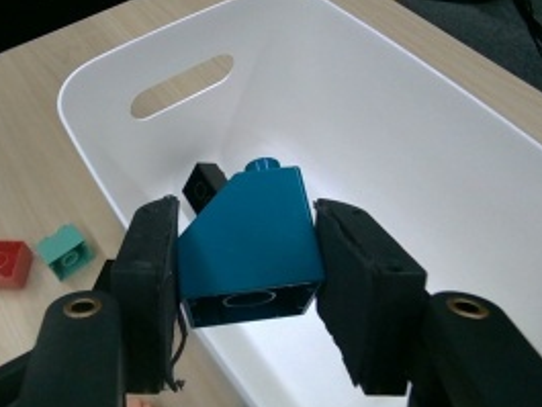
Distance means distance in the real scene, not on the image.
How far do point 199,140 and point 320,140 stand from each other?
0.310ft

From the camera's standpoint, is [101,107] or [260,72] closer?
[101,107]

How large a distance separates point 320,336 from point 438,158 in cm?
13.9

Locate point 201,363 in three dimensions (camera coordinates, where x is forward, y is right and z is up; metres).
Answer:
(0.299, -0.048, -0.109)

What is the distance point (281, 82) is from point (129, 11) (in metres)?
0.27

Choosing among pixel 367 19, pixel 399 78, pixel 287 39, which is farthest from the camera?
pixel 367 19

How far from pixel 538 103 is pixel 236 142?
0.30m

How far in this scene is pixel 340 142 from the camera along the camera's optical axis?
1.116 ft

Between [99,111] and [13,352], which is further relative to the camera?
[13,352]

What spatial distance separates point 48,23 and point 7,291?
2.763 feet

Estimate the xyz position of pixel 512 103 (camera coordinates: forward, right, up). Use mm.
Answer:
(464, 230, 97)

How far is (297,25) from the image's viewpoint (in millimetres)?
305

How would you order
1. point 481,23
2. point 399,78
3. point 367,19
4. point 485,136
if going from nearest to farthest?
point 485,136 → point 399,78 → point 367,19 → point 481,23

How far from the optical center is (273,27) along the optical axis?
30.9 cm

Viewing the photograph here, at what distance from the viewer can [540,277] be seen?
0.822 feet

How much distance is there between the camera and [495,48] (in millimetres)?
1526

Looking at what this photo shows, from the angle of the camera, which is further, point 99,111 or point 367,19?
point 367,19

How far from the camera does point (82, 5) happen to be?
94.5 centimetres

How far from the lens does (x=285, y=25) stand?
30.8 centimetres

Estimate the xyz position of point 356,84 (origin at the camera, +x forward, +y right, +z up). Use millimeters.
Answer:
(300, 55, 77)

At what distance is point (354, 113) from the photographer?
0.31 metres

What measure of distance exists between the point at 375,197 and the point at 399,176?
0.03 meters

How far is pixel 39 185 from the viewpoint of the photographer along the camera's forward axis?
0.36m
